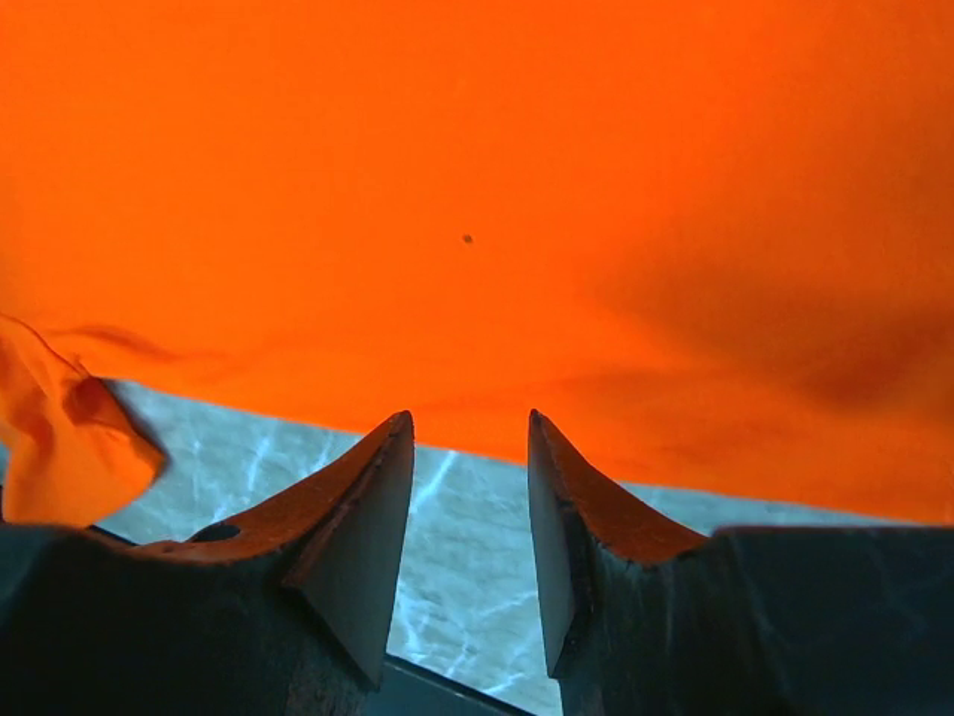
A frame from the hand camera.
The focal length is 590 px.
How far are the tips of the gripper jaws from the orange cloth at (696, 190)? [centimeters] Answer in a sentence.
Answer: The orange cloth lies roughly 9.5 centimeters from the fingertips.
